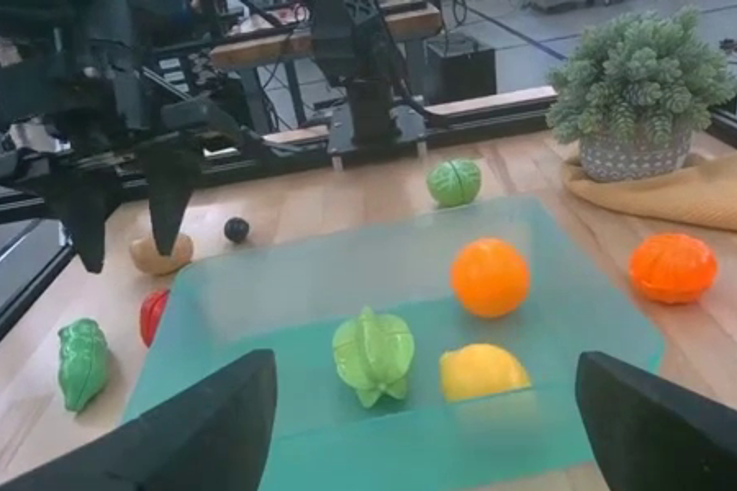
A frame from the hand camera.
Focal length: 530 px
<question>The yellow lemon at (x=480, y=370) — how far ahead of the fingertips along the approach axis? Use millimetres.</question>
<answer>162 millimetres</answer>
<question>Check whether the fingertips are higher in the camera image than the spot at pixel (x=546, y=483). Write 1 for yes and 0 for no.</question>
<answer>1</answer>
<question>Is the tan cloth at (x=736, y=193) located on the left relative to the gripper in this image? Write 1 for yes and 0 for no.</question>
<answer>0</answer>
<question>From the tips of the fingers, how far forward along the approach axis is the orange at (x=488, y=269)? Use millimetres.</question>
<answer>237 millimetres</answer>
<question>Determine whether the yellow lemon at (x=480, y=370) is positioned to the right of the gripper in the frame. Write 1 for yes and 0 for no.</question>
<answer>1</answer>
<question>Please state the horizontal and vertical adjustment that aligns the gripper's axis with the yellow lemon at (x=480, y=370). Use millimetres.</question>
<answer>42 millimetres to the right, then 88 millimetres down</answer>
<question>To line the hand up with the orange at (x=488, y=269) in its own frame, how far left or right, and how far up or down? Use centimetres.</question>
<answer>5.8 centimetres to the right, then 5.4 centimetres down</answer>
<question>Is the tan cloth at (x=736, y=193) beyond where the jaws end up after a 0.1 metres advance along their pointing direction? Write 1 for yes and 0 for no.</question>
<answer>1</answer>
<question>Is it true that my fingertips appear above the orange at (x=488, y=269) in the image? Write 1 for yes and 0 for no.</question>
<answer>0</answer>
